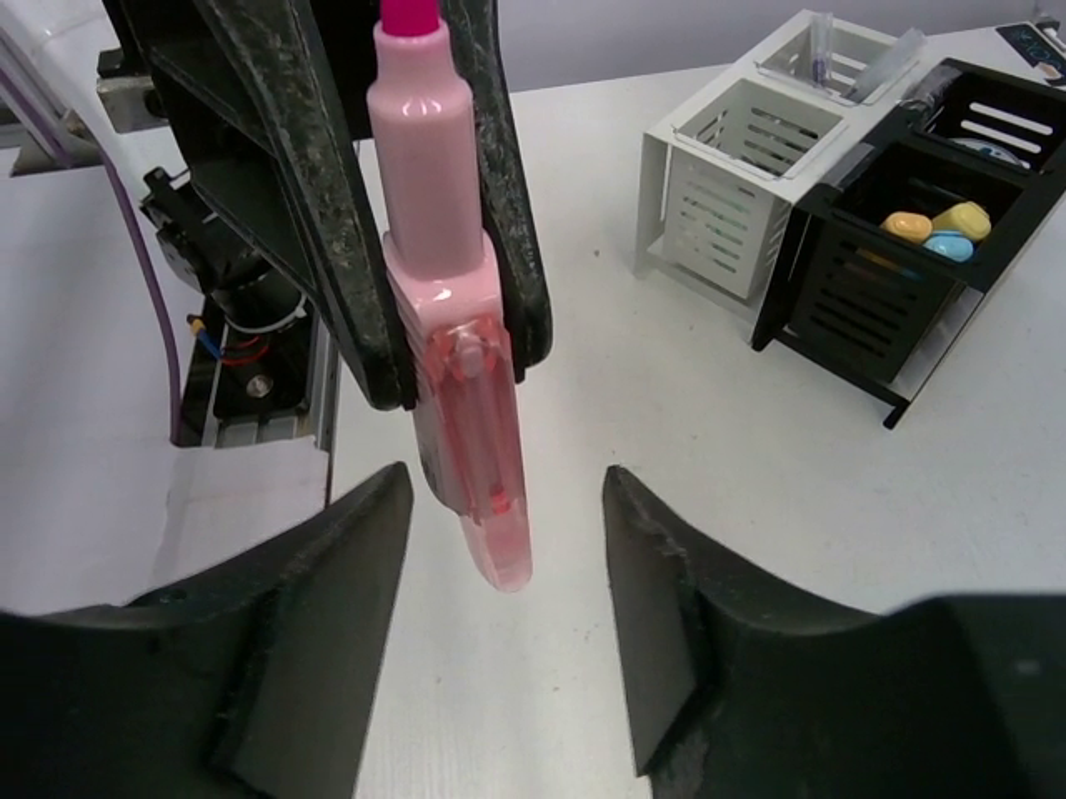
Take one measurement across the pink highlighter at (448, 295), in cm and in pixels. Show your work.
Physical size ~ 1.3 cm
Opposite edges: (398, 303), (499, 287)
Size in pixels = sqrt((499 - 398)**2 + (303 - 287)**2) = 102 px
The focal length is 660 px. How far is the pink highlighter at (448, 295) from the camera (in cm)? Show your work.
Depth = focal length * physical size / size in pixels = 660 * 1.3 / 102 = 8.4 cm
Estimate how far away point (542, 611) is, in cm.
38.0
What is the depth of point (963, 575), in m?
0.37
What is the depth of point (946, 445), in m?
0.41
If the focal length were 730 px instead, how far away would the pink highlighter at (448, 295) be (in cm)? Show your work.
Depth = focal length * physical size / size in pixels = 730 * 1.3 / 102 = 9.3 cm
